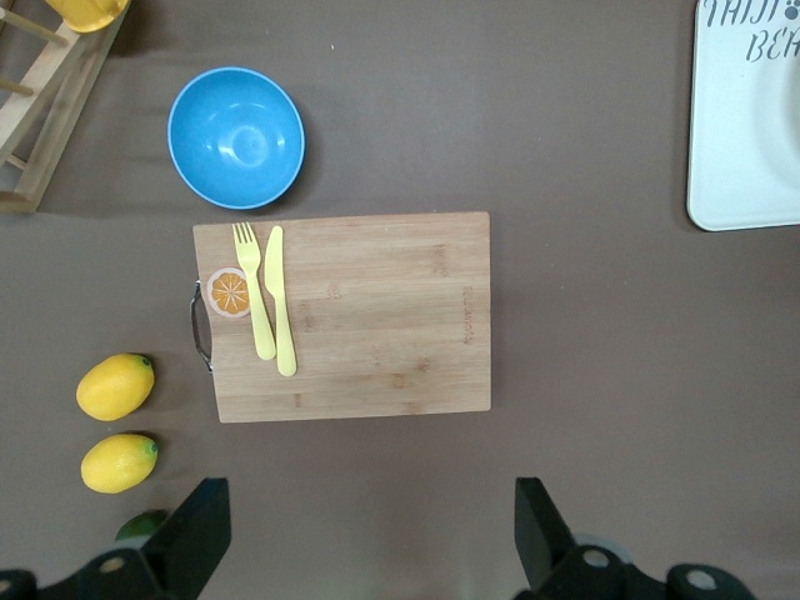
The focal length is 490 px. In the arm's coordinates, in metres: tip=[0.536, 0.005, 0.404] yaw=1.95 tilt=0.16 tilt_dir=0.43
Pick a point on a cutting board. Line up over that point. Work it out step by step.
Cutting board: pixel (388, 293)
Going straight down, the gripper lands at: (391, 275)
Offset right in the picture ~ -0.004 m
Offset up in the picture ~ -0.021 m
Picture right, in the arm's axes = (cos(yaw), sin(yaw)) = (cos(1.95), sin(1.95)) = (-0.370, 0.929)
Picture up, in the arm's axes = (-sin(yaw), cos(yaw)) = (-0.929, -0.370)
Move = offset right * picture right + offset up * picture up = -0.004 * (-0.370, 0.929) + (-0.021) * (-0.929, -0.370) = (0.021, 0.004) m
Goal = tip + move = (0.536, 0.005) + (0.021, 0.004) = (0.557, 0.009) m
Length of the move = sqrt(0.021**2 + 0.004**2) = 0.021 m
Lined up already (within 0.02 m)? 0.021 >= 0.02, so no
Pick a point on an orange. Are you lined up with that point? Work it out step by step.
Orange: pixel (226, 290)
Going straight down, the gripper lands at: (391, 275)
Offset right in the picture ~ -0.185 m
Offset up in the picture ~ -0.013 m
Picture right, in the arm's axes = (cos(yaw), sin(yaw)) = (cos(1.95), sin(1.95)) = (-0.370, 0.929)
Picture up, in the arm's axes = (-sin(yaw), cos(yaw)) = (-0.929, -0.370)
Move = offset right * picture right + offset up * picture up = -0.185 * (-0.370, 0.929) + (-0.013) * (-0.929, -0.370) = (0.081, -0.167) m
Goal = tip + move = (0.536, 0.005) + (0.081, -0.167) = (0.617, -0.162) m
Length of the move = sqrt(0.081**2 + (-0.167)**2) = 0.186 m
Lined up (within 0.02 m)? 0.186 >= 0.02, so no
